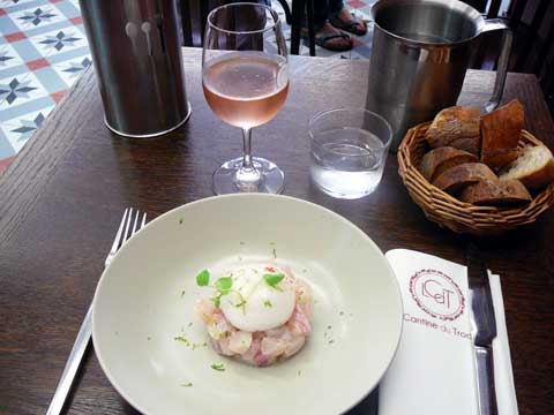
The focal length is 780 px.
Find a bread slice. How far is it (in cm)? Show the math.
Pixel: (496, 193)
Edge pixels: (459, 194), (529, 194)
Size in pixels = 529 - 459 = 70 px
Actual size ~ 6.3 cm
Distance = focal length * actual size / size in pixels = 780 * 6.3 / 70 = 70.2 cm
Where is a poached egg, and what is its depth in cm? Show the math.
Pixel: (259, 299)
Edge pixels: (219, 306), (294, 292)
Size in pixels = sqrt((294 - 219)**2 + (306 - 292)**2) = 76 px
Actual size ~ 6.2 cm
Distance = focal length * actual size / size in pixels = 780 * 6.2 / 76 = 63.6 cm
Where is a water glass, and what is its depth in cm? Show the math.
Pixel: (349, 151)
Edge pixels: (342, 197), (354, 108)
Size in pixels = sqrt((354 - 342)**2 + (197 - 108)**2) = 90 px
Actual size ~ 9.2 cm
Distance = focal length * actual size / size in pixels = 780 * 9.2 / 90 = 79.7 cm
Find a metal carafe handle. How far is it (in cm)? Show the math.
Pixel: (501, 60)
Edge pixels: (493, 110), (501, 20)
Size in pixels = sqrt((501 - 493)**2 + (110 - 20)**2) = 90 px
Actual size ~ 9.4 cm
Distance = focal length * actual size / size in pixels = 780 * 9.4 / 90 = 81.5 cm
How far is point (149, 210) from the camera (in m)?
0.761
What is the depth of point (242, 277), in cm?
65.1
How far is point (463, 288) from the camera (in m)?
0.690
